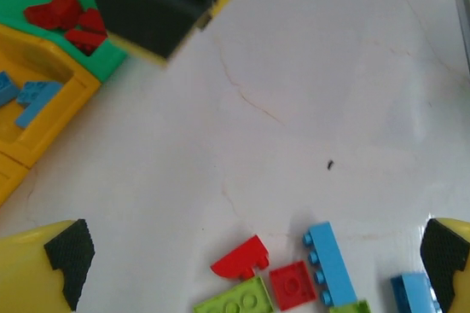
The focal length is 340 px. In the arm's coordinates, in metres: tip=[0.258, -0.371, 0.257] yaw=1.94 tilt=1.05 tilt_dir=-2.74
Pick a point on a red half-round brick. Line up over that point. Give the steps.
Red half-round brick: pixel (241, 257)
Where the gripper would land: (271, 305)
Error right in the picture ≈ -0.024 m
Error up in the picture ≈ 0.035 m
Picture right, in the arm's axes = (cos(yaw), sin(yaw)) = (cos(1.94), sin(1.94)) = (-0.361, 0.933)
Picture up, in the arm's axes = (-sin(yaw), cos(yaw)) = (-0.933, -0.361)
Move = error right × picture right + error up × picture up = -0.024 × (-0.361, 0.933) + 0.035 × (-0.933, -0.361) = (-0.024, -0.035) m
Target = tip + move = (0.258, -0.371) + (-0.024, -0.035) = (0.234, -0.406) m
Length of the move = √((-0.024)² + (-0.035)²) = 0.042 m
Lined up already (within 0.02 m)? 0.042 ≥ 0.02, so no
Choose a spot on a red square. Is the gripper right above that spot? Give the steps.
Red square: pixel (293, 285)
Where the gripper would land: (271, 305)
Error right in the picture ≈ 0.018 m
Error up in the picture ≈ 0.014 m
Picture right, in the arm's axes = (cos(yaw), sin(yaw)) = (cos(1.94), sin(1.94)) = (-0.361, 0.933)
Picture up, in the arm's axes = (-sin(yaw), cos(yaw)) = (-0.933, -0.361)
Move = error right × picture right + error up × picture up = 0.018 × (-0.361, 0.933) + 0.014 × (-0.933, -0.361) = (-0.020, 0.012) m
Target = tip + move = (0.258, -0.371) + (-0.020, 0.012) = (0.238, -0.359) m
Length of the move = √((-0.020)² + 0.012²) = 0.023 m
Lined up (within 0.02 m)? 0.023 ≥ 0.02, so no
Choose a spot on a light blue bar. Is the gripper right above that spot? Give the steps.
Light blue bar: pixel (331, 263)
Where the gripper would land: (271, 305)
Error right in the picture ≈ 0.051 m
Error up in the picture ≈ 0.029 m
Picture right, in the arm's axes = (cos(yaw), sin(yaw)) = (cos(1.94), sin(1.94)) = (-0.361, 0.933)
Picture up, in the arm's axes = (-sin(yaw), cos(yaw)) = (-0.933, -0.361)
Move = error right × picture right + error up × picture up = 0.051 × (-0.361, 0.933) + 0.029 × (-0.933, -0.361) = (-0.045, 0.037) m
Target = tip + move = (0.258, -0.371) + (-0.045, 0.037) = (0.213, -0.334) m
Length of the move = √((-0.045)² + 0.037²) = 0.058 m
Lined up (within 0.02 m)? 0.058 ≥ 0.02, so no
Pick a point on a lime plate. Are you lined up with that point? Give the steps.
Lime plate: pixel (235, 303)
Where the gripper would land: (271, 305)
Error right in the picture ≈ -0.031 m
Error up in the picture ≈ 0.002 m
Picture right, in the arm's axes = (cos(yaw), sin(yaw)) = (cos(1.94), sin(1.94)) = (-0.361, 0.933)
Picture up, in the arm's axes = (-sin(yaw), cos(yaw)) = (-0.933, -0.361)
Move = error right × picture right + error up × picture up = -0.031 × (-0.361, 0.933) + 0.002 × (-0.933, -0.361) = (0.009, -0.030) m
Target = tip + move = (0.258, -0.371) + (0.009, -0.030) = (0.267, -0.401) m
Length of the move = √(0.009² + (-0.030)²) = 0.031 m
Lined up (within 0.02 m)? 0.031 ≥ 0.02, so no
